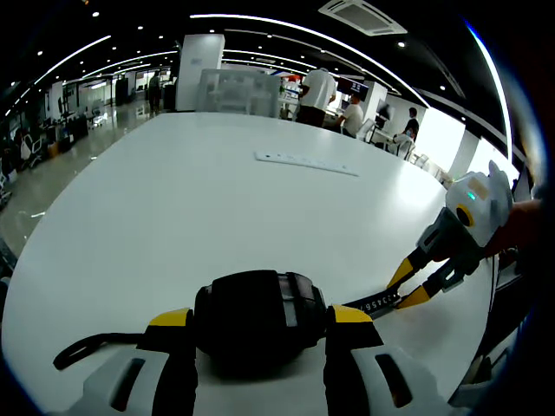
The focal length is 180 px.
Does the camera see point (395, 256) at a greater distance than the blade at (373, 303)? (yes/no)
yes
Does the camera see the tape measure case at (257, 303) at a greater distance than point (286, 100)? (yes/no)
no
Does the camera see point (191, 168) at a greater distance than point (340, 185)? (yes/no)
no
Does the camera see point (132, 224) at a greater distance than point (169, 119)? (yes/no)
no
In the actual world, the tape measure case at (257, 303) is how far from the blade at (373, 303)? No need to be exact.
approx. 6 inches
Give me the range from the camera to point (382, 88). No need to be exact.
approx. 163 inches
